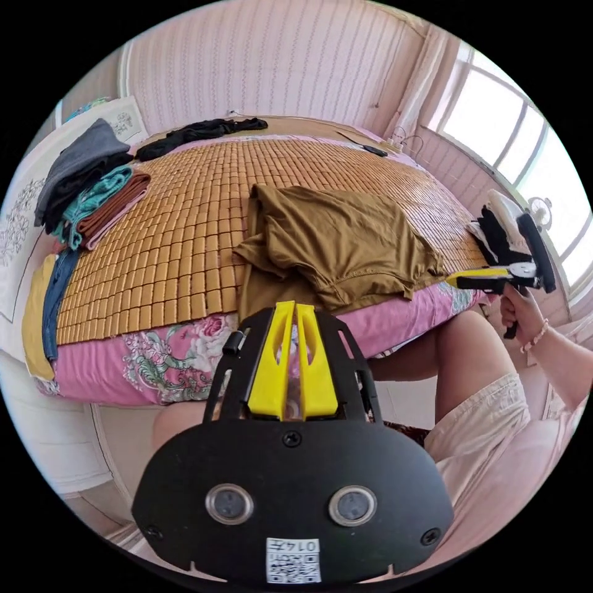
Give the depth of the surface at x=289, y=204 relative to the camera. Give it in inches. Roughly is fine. Its depth is about 15 in.
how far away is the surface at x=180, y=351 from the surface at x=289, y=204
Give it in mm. Best guess: 394 mm.
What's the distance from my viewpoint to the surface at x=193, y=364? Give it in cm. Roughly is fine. Approximately 25 cm.
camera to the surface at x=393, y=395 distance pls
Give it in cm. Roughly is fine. About 88 cm.
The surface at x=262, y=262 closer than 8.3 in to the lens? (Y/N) N.
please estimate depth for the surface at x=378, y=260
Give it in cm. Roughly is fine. Roughly 38 cm.
